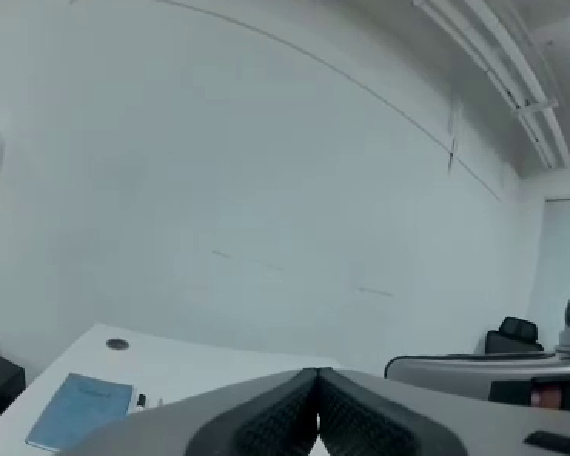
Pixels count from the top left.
(1) In this picture, how far from the camera is the desk located at 177,375? I need it in meters. Number only.
Solution: 0.517
(2) Distance from camera to the spot at pixel 133,328: does it exceed 0.37 m?
Solution: yes
(3) how far the spot at pixel 270,182 from the desk located at 177,375
I need it in meters. Number only.
Solution: 0.797
(4) distance from camera to the spot at pixel 299,335? I need it in meters. Number only.
Solution: 1.038
